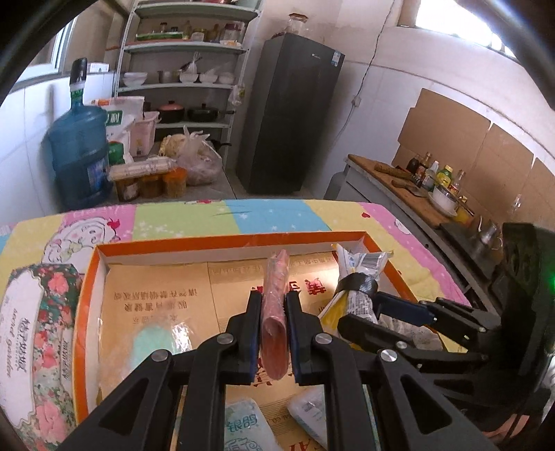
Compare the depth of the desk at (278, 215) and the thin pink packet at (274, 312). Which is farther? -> The desk
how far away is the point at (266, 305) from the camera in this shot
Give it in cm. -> Roughly 10.4 centimeters
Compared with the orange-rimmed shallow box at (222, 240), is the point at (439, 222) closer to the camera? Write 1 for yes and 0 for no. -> 0
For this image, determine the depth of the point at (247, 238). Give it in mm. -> Roughly 198 millimeters
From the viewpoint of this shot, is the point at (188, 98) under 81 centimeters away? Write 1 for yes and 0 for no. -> 0
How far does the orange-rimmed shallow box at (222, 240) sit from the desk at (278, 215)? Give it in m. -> Roughly 0.126 meters
